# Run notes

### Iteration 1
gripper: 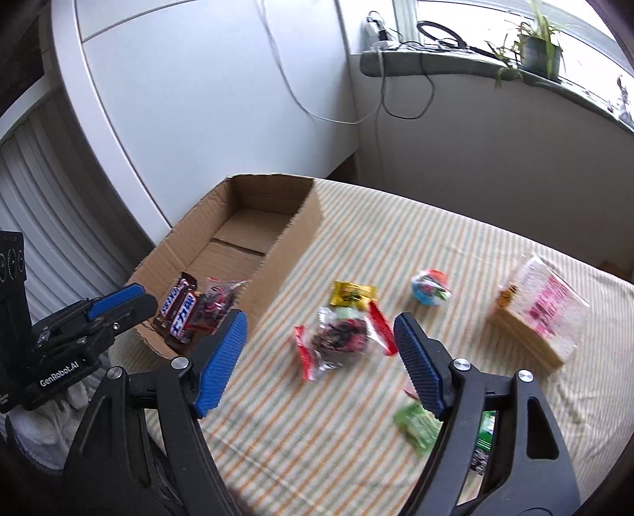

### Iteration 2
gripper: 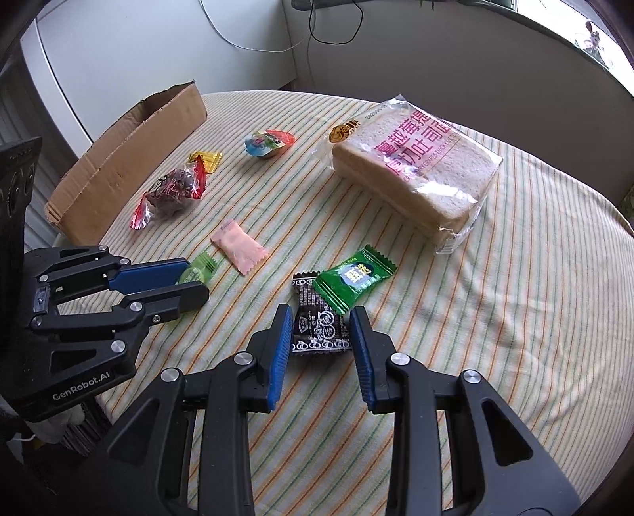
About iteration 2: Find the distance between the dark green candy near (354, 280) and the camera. 0.129 metres
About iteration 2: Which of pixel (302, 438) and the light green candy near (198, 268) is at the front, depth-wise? pixel (302, 438)

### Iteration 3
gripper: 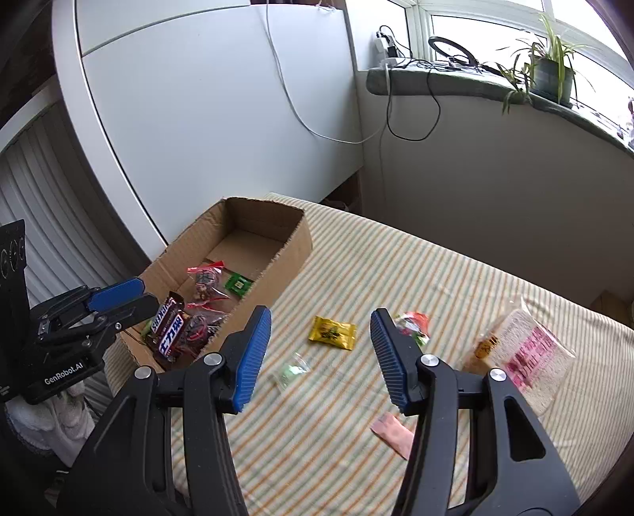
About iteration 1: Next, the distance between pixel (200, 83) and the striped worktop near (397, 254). 0.384 metres
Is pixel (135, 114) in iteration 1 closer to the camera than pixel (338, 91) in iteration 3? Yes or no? yes
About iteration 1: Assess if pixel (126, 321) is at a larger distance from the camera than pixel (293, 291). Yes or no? no
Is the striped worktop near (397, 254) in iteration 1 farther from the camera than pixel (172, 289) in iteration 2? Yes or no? yes
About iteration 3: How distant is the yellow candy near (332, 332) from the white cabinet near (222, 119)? 0.368 metres
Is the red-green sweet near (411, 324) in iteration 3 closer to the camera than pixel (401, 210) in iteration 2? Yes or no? no
